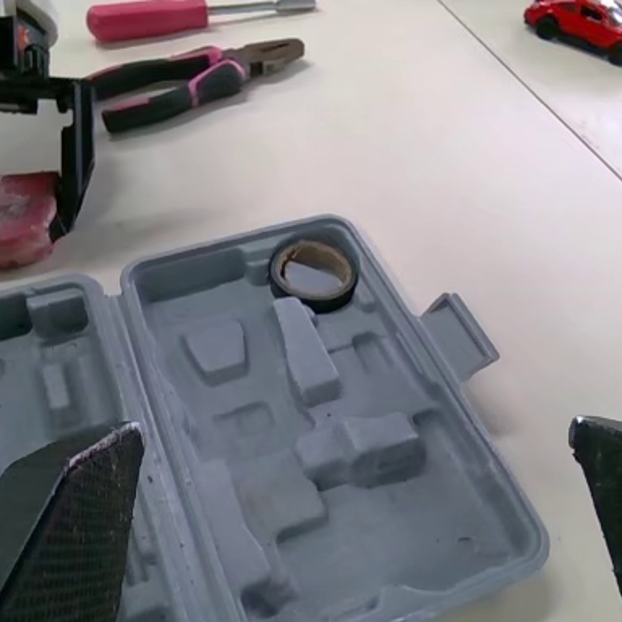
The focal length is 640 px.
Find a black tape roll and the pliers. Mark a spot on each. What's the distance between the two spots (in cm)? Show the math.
Black tape roll: pixel (315, 255), depth ≈ 32.8 cm
Pliers: pixel (214, 72), depth ≈ 41.5 cm
Offset across the image ≈ 15.3 cm
Depth offset = 41.5 - 32.8 = 8.7 cm
Distance = √(offset across the image² + depth offset²) = √(15.3² + 8.7²) = 17.6 cm
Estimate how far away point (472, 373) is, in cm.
27.1
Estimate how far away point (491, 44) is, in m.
0.48
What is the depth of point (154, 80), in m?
0.43
